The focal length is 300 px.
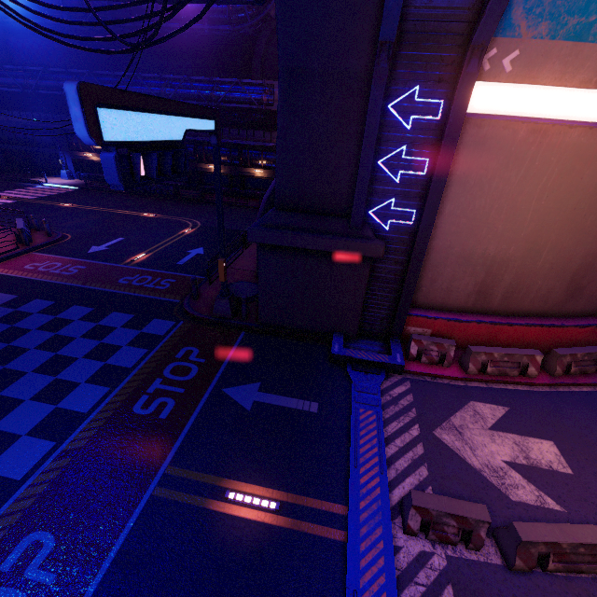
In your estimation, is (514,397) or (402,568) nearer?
(402,568)

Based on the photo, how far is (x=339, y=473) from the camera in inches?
279

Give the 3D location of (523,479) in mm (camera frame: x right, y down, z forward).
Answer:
(5489, 4421, 7273)

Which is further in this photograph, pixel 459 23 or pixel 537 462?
pixel 537 462

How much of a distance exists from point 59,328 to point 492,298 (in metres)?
16.2

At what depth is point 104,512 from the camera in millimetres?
6062

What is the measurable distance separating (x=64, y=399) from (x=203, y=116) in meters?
8.82

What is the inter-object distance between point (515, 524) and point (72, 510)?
342 inches

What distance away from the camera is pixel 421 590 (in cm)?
536

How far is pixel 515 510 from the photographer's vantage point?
21.8ft

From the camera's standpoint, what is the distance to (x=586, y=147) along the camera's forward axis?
340 inches

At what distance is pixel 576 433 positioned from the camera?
8.59 meters

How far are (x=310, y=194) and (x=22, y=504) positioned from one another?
10.3 metres

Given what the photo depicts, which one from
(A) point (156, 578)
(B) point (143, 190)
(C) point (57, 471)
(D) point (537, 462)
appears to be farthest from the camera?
(B) point (143, 190)

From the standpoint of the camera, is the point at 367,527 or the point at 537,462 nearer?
the point at 367,527

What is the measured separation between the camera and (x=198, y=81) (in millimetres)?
29500

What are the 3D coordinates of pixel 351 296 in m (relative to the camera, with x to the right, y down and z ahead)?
(1.87, -0.08, 10.60)

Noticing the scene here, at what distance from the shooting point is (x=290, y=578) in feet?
17.6

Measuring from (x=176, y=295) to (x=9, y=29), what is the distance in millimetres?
44505

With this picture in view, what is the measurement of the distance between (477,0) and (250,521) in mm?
12009

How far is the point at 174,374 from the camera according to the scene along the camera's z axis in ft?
31.2

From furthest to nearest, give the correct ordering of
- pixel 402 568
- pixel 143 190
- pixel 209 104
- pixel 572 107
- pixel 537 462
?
pixel 143 190 > pixel 209 104 > pixel 572 107 > pixel 537 462 > pixel 402 568

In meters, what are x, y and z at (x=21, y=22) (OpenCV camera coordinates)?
(-9.83, -9.80, 10.61)
